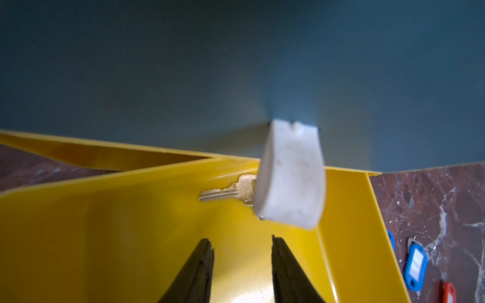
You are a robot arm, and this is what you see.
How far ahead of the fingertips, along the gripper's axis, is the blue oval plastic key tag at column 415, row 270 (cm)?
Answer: 4.9 cm.
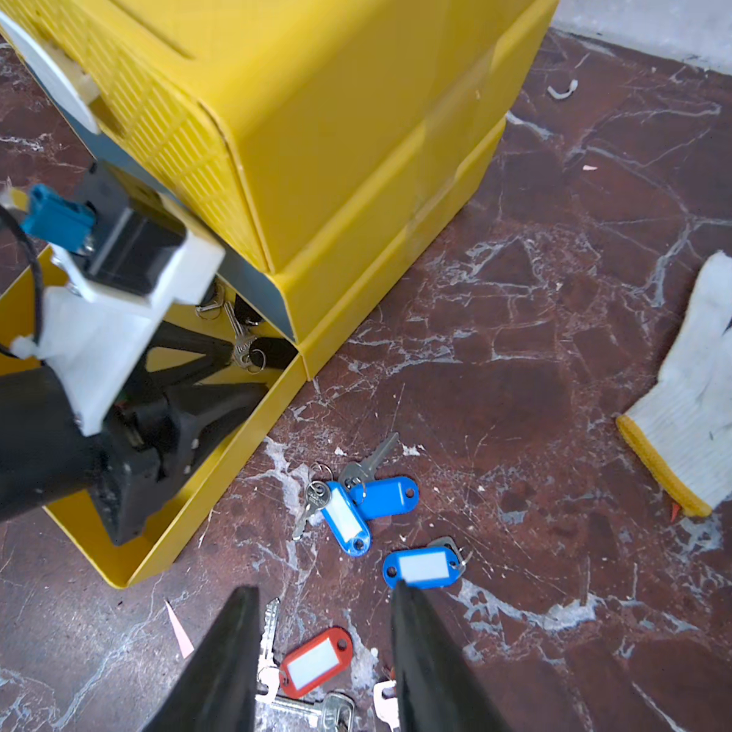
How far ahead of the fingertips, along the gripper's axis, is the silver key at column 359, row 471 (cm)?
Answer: 16.4 cm.
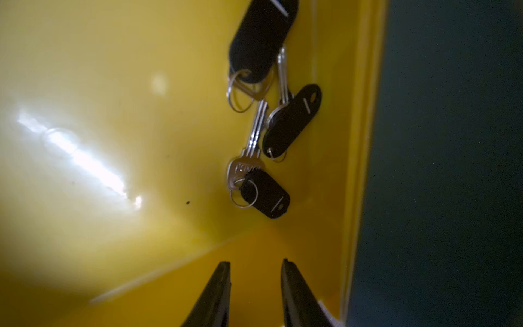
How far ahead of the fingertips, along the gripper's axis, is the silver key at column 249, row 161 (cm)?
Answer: 4.0 cm.
